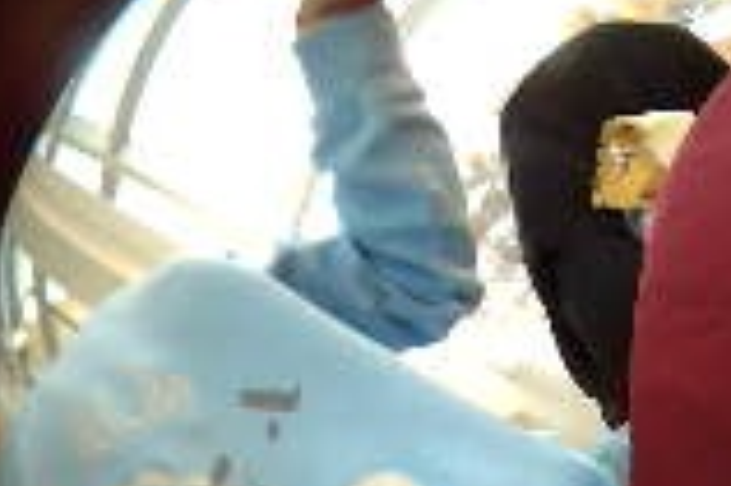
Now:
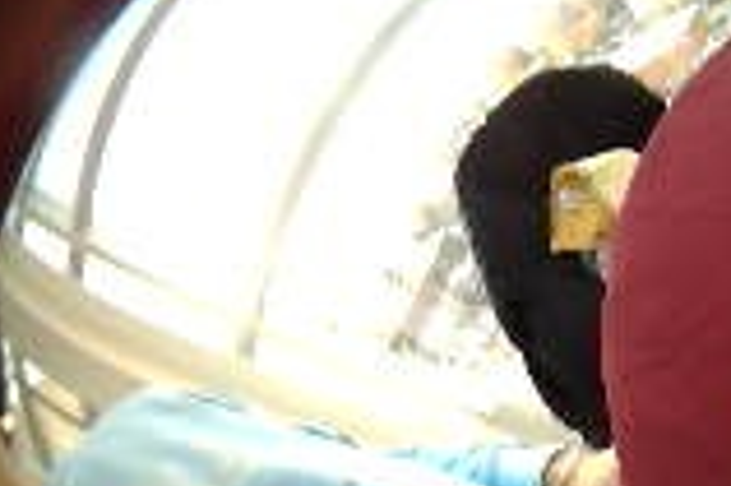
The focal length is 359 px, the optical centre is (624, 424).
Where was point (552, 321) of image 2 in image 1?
[585, 280]
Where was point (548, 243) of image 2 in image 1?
[590, 197]
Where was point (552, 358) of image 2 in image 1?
[580, 319]
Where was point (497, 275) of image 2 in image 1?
[534, 225]
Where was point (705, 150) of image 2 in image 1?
out of view
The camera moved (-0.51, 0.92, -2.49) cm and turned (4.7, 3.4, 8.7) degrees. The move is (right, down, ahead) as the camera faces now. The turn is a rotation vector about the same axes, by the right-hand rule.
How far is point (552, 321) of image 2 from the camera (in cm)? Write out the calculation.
Same point in image 1: (585, 280)
Lens distortion: small
Without the rotation = (585, 280) rotated by (-4.7, -3.4, -8.7) degrees = (546, 321)
Disparity in x = 546 - 552 = -6 px, too small to triangulate
Depth by eye: about 53.6 cm
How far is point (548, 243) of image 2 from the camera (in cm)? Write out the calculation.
Same point in image 1: (590, 197)
Lens distortion: too large to triangulate
Depth by eye: about 52.9 cm
